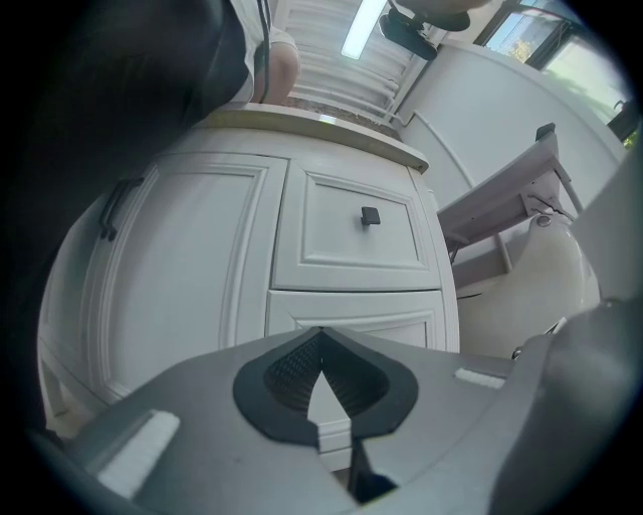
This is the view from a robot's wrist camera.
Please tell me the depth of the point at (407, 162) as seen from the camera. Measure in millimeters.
329 mm.
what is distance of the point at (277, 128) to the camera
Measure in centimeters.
25.6 cm.
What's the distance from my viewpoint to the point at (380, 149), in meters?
0.304 m.
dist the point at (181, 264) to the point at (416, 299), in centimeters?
33.5 cm.
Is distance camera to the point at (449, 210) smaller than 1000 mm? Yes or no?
Yes.
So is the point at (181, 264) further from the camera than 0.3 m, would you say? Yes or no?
No.
